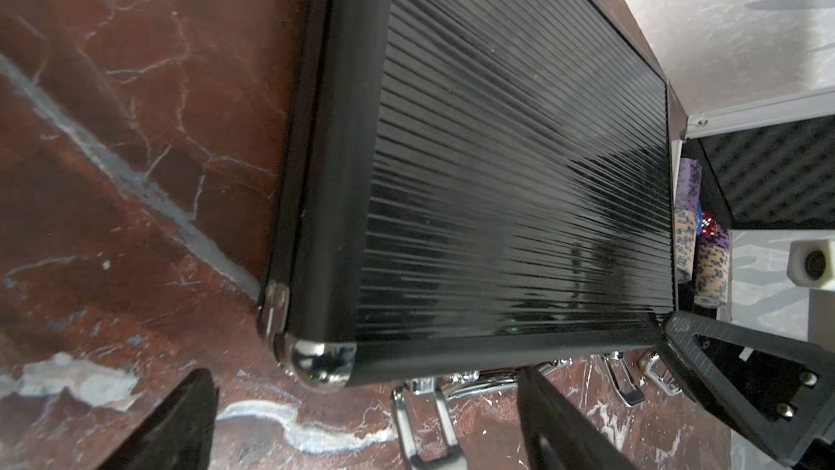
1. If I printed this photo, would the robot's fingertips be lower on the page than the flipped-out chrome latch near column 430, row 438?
No.
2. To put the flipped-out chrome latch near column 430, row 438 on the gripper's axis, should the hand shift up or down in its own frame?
Down.
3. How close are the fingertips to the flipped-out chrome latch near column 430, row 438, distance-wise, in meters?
0.127 m.
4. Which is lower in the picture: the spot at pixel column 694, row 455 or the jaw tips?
The spot at pixel column 694, row 455.
